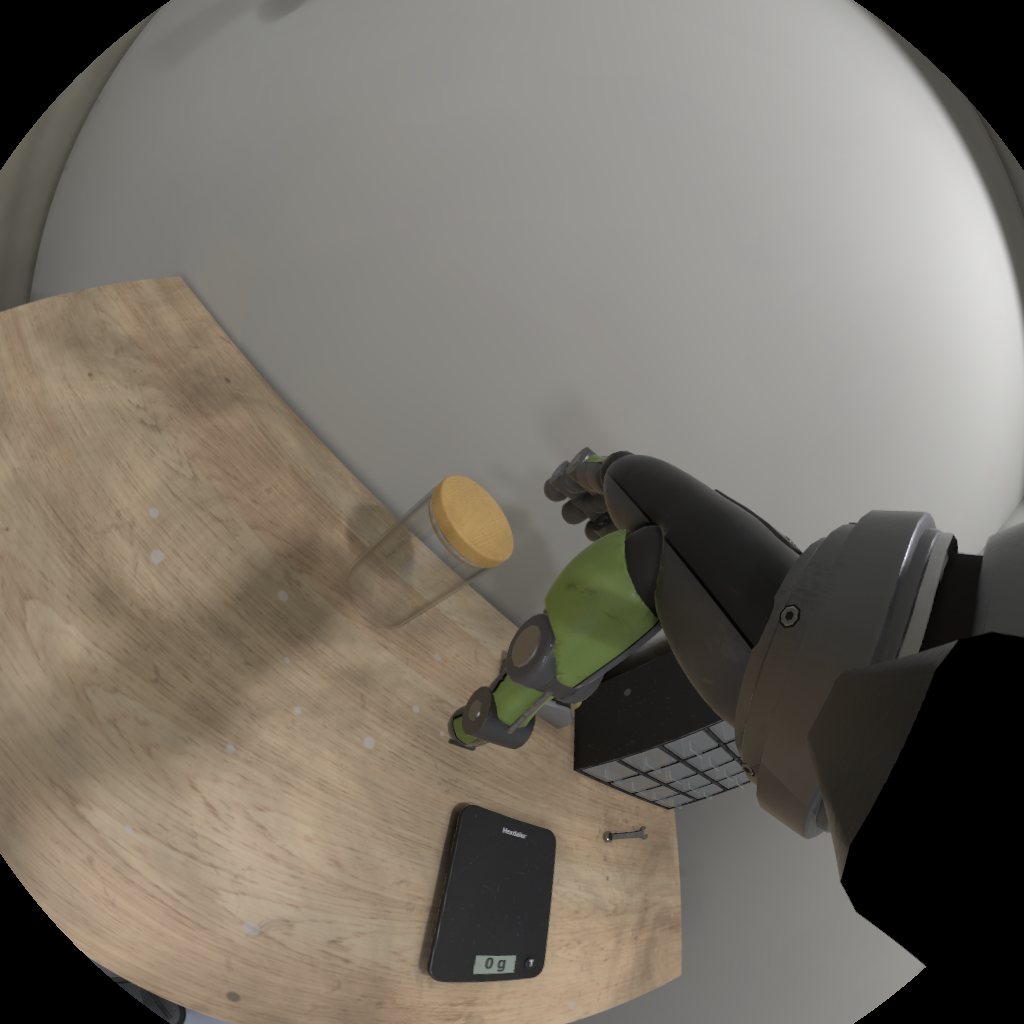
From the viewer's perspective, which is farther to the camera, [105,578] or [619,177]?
[619,177]

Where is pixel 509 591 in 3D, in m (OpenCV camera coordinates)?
(-0.004, 0.128, 0.589)

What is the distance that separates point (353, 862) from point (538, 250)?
0.644m

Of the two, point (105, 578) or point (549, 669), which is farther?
point (105, 578)

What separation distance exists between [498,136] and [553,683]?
0.518 meters

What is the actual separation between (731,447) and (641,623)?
0.448 m

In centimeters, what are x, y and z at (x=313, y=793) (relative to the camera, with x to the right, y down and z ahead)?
(-17.2, 24.4, 22.3)

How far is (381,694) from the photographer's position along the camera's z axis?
348mm

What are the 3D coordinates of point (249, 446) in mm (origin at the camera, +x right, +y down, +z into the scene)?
(-326, -81, 376)

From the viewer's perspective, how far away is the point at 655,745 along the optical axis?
435 mm

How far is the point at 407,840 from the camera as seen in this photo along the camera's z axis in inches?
9.89

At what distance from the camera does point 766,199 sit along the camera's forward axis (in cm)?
26.1

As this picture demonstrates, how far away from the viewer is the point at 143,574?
8.06 inches

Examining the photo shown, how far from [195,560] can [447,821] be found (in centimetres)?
36.8

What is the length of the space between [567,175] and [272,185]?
414 mm

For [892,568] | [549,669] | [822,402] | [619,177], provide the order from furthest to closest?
[822,402], [619,177], [549,669], [892,568]

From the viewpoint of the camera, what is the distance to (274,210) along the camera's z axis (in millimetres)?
323

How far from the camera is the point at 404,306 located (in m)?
0.393

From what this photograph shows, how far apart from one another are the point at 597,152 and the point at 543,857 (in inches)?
33.29

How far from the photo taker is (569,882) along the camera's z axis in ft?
1.073

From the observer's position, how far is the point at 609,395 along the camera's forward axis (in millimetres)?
423

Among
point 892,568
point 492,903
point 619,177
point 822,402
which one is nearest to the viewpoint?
point 892,568

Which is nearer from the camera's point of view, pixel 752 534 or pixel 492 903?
pixel 752 534
